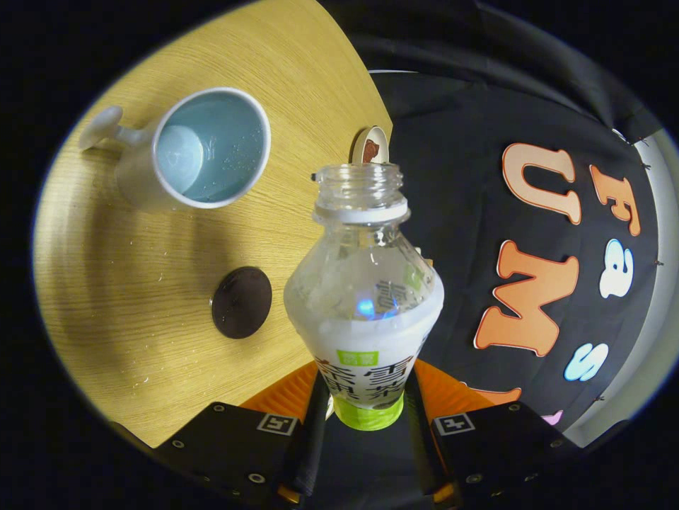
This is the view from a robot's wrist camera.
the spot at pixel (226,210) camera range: 21 centimeters
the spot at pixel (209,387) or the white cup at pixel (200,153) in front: the white cup at pixel (200,153)
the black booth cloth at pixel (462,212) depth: 56 centimeters
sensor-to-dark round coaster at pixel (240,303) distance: 26 centimeters
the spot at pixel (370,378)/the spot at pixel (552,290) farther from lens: the spot at pixel (552,290)
